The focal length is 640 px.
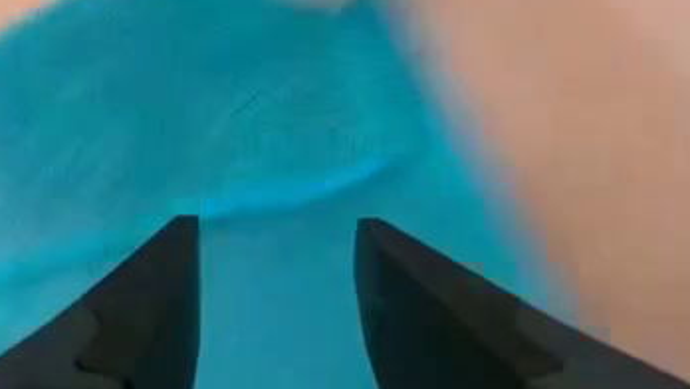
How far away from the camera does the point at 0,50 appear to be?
0.621ft

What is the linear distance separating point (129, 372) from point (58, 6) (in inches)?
6.38

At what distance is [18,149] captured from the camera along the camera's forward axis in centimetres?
18.5

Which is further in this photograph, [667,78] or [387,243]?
[667,78]

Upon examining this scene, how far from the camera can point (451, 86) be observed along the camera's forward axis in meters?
0.158

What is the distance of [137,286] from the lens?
7.6 centimetres

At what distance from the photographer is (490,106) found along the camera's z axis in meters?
0.156

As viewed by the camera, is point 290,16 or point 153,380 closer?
point 153,380

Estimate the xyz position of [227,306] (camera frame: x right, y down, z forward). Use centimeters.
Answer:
(-3.1, 2.9, 16.7)

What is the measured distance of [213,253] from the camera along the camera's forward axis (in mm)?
169

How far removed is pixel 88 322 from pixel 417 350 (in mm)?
41

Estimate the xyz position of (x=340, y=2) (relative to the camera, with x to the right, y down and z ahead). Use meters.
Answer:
(-0.002, -0.049, 0.165)

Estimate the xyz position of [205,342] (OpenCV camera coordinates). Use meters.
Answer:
(-0.037, 0.039, 0.169)

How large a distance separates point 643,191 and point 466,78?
4.4 centimetres

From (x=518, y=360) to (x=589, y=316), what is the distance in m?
0.091

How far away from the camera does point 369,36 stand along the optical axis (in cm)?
16.3

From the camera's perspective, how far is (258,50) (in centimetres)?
16.8

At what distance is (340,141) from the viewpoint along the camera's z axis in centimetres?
16.3

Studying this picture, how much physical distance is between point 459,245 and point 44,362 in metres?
0.112

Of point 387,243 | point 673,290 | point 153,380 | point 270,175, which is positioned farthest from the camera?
point 270,175

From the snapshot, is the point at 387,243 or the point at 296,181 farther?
the point at 296,181

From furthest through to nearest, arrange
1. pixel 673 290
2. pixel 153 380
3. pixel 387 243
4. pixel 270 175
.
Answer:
pixel 270 175
pixel 673 290
pixel 387 243
pixel 153 380

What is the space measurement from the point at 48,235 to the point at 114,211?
2.4 centimetres
